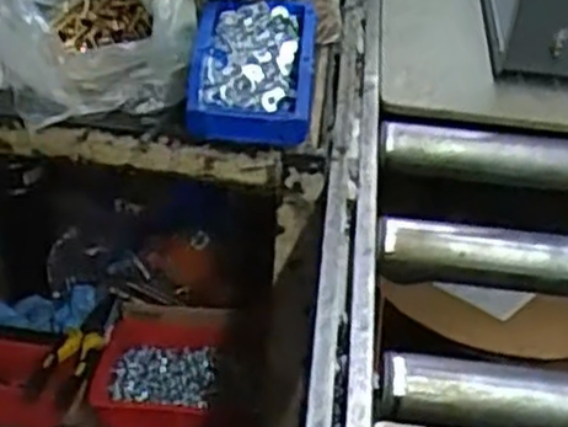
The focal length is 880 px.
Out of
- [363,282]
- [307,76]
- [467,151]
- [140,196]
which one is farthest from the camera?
[140,196]

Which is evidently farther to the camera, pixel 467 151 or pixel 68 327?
pixel 68 327

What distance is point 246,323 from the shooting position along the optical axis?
1026 mm

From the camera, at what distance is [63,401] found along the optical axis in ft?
3.088

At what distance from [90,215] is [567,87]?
0.591 meters

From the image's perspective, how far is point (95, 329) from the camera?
3.282 ft

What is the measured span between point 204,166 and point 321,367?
23.4 cm

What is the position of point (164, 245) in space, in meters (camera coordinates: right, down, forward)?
(-0.146, 0.039, 1.075)

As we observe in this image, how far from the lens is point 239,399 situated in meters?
1.016

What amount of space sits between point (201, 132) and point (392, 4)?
1.151 feet

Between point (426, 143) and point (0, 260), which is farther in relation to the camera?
point (0, 260)

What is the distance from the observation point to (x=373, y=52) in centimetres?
90.8

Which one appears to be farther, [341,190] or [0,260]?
[0,260]

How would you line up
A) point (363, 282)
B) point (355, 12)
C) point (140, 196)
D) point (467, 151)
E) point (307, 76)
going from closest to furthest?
point (363, 282), point (307, 76), point (467, 151), point (355, 12), point (140, 196)

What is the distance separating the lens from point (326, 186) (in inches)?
29.34

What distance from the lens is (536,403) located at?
601 millimetres

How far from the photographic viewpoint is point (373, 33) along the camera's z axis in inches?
36.99

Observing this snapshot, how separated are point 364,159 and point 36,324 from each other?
0.483m

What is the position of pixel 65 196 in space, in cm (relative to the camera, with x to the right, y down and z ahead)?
(-27.5, -2.2, 110.4)

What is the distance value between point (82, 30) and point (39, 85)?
9.5 centimetres

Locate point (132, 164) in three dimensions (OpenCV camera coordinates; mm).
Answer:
(-129, -42, 748)

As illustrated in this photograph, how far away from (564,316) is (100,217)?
0.565 m

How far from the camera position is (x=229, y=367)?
103.9 centimetres
